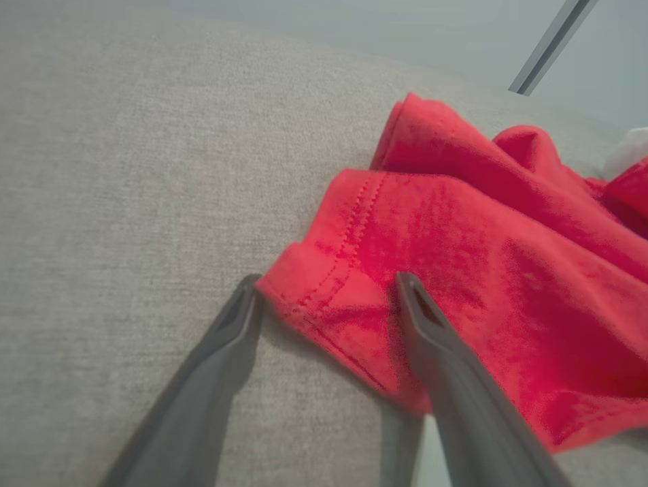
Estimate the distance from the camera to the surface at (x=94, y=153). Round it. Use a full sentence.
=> The z-distance from the camera to the surface at (x=94, y=153) is 5 in.
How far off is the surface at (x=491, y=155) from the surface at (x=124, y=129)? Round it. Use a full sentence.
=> The vector from the surface at (x=124, y=129) to the surface at (x=491, y=155) has a length of 5 in.
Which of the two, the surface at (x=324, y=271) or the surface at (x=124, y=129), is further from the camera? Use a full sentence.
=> Depth comparison of the surface at (x=324, y=271) and the surface at (x=124, y=129): the farther is the surface at (x=124, y=129).
